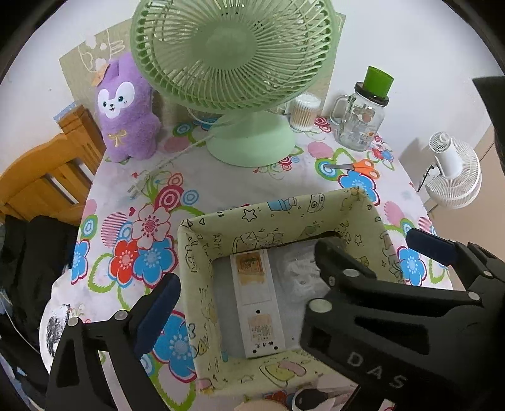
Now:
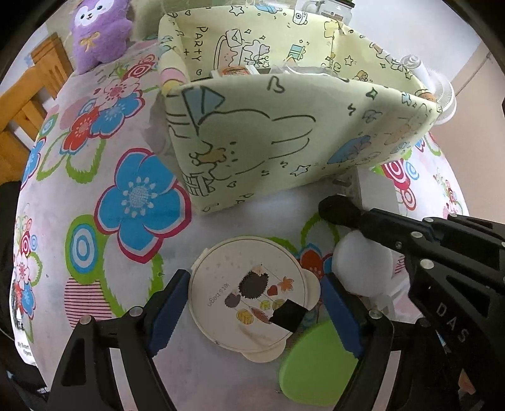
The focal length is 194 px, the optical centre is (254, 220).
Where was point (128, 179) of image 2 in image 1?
[172, 333]
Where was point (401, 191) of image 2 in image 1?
hidden
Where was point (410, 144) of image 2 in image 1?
hidden
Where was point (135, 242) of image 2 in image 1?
[181, 372]
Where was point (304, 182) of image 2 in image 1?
hidden
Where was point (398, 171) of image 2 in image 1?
hidden
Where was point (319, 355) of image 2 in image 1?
out of view
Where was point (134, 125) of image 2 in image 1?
hidden
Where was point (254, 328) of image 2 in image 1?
out of view
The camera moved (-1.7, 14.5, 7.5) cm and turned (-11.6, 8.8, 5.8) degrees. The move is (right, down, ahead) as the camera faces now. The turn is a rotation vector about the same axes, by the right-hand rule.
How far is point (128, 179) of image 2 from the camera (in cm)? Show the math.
Match in image 1: (172, 333)
Lens distortion: too large to triangulate
Depth ≈ 13.1 cm
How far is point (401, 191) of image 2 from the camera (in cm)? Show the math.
Match in image 1: hidden, so can't triangulate
Depth ≈ 16.8 cm
